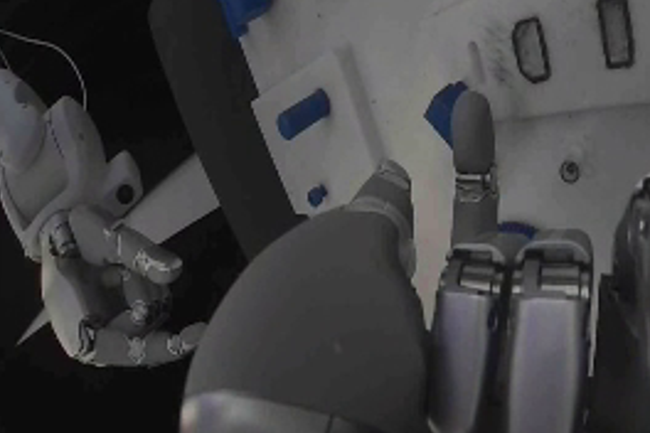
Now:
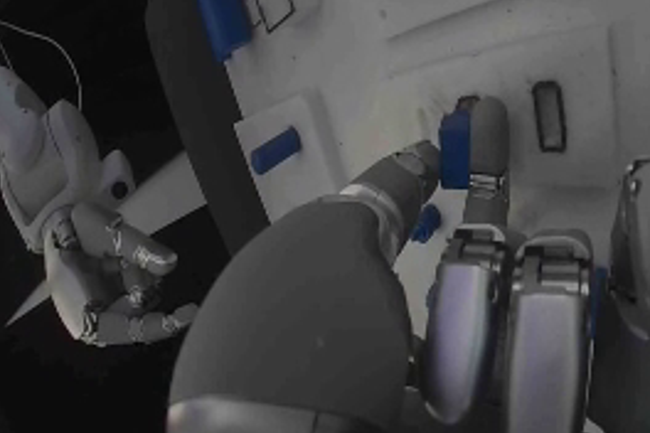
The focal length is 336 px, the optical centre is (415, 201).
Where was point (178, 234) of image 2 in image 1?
[187, 239]
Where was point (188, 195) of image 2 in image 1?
[198, 199]
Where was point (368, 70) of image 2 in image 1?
[407, 12]
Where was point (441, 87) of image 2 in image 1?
[496, 14]
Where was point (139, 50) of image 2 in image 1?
[142, 57]
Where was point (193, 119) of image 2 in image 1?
[204, 110]
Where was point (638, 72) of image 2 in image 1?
out of view
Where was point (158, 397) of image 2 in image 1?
[175, 405]
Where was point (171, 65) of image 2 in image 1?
[179, 58]
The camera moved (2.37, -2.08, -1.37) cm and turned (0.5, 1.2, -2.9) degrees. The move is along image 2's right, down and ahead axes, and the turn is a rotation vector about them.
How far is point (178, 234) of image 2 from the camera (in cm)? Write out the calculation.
Same point in image 1: (187, 239)
Lens distortion: too large to triangulate
Depth by eye: about 122.3 cm
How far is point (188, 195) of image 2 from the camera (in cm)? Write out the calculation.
Same point in image 1: (198, 199)
Lens distortion: too large to triangulate
Depth by eye: about 130.1 cm
